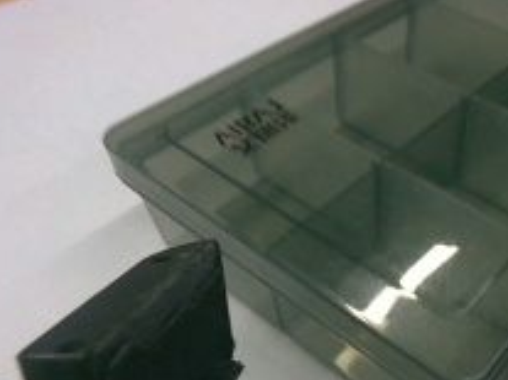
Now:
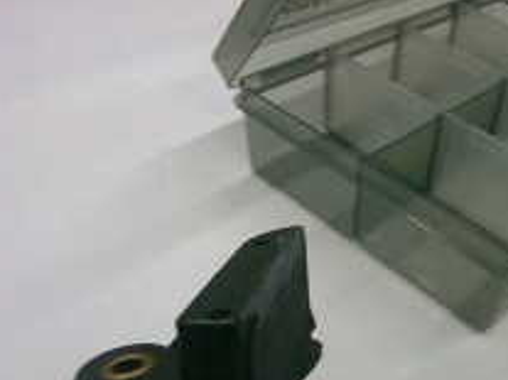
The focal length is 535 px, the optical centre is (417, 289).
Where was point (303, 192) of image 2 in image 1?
hidden
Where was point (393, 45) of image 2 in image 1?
[332, 62]
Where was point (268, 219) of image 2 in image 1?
hidden
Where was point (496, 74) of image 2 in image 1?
[455, 92]
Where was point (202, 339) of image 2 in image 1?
on the gripper
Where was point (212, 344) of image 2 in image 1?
on the gripper
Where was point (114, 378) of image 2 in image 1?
on the gripper
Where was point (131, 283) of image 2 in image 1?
out of view
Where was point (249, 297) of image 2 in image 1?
on the gripper
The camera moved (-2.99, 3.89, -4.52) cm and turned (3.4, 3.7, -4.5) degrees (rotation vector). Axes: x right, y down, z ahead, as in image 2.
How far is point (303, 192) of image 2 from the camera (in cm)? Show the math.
In image 1: hidden, so can't triangulate
Depth by eye ≈ 21.6 cm
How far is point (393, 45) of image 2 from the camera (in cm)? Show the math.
In image 1: (332, 62)
Lens distortion: small
Corrected for the turn = (332, 62) rotated by (-3.4, -3.7, 4.5) degrees = (315, 89)
Shift in x = 315 − 393 = -78 px
Pixels from centre = 315 − 417 = -102 px
Depth = (focal length × move right − pixels from centre × move ahead) / shift = (535 × (-2.99) − (-102) × (-4.52)) / (-78) = (-1599.65 − 461.04) / (-78) = -2060.69 / (-78) = 26.4 cm
